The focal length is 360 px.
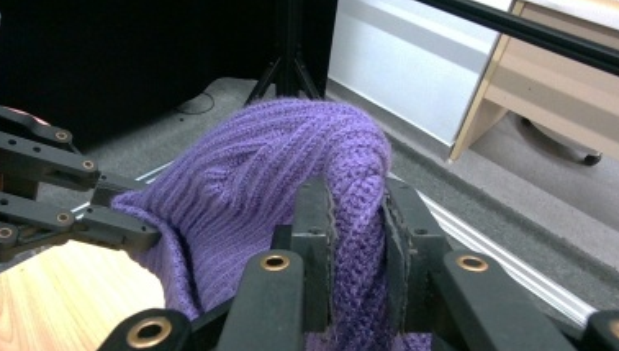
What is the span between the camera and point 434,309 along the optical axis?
7.3cm

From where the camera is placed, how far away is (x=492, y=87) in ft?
4.188

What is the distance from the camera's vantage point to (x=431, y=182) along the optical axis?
1432 mm

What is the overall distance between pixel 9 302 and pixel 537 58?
4.597 feet

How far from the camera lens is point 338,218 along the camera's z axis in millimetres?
95

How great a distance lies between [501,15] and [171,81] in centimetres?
126.4

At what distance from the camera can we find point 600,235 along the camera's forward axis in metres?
1.265

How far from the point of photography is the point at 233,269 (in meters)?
0.161

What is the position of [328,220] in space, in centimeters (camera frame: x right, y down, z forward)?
(0.5, 1.1, 8.6)

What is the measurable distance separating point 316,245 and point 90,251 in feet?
1.639

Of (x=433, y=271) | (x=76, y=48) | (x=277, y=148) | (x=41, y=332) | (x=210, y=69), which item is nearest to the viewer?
(x=433, y=271)

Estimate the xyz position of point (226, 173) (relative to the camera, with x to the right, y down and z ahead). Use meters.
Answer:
(-0.038, -0.001, 0.164)

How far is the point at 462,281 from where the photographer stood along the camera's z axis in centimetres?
6.3

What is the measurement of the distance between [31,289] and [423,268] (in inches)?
20.52

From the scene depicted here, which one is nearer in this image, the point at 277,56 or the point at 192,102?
the point at 277,56

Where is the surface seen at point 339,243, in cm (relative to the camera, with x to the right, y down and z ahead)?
(0.8, 1.8, 9.2)

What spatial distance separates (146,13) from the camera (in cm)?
130.7

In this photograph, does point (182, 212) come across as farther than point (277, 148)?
Yes

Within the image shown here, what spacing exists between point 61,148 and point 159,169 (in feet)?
4.371

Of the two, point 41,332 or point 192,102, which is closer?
point 41,332

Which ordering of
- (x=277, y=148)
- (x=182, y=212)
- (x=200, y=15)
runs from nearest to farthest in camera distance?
(x=277, y=148) < (x=182, y=212) < (x=200, y=15)

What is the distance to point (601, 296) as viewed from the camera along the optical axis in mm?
1098
